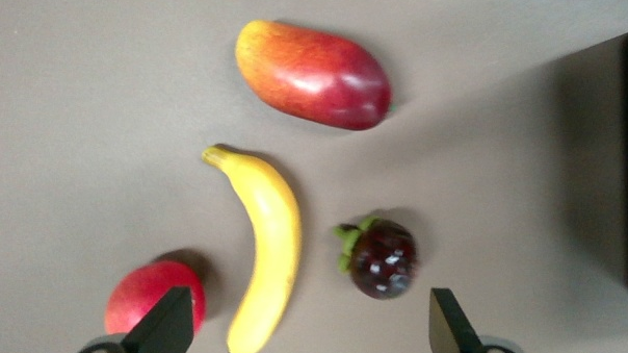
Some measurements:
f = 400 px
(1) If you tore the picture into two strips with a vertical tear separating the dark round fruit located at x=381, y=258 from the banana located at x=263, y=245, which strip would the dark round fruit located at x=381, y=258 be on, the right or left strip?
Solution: right
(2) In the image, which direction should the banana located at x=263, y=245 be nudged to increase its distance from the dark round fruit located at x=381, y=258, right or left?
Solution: left
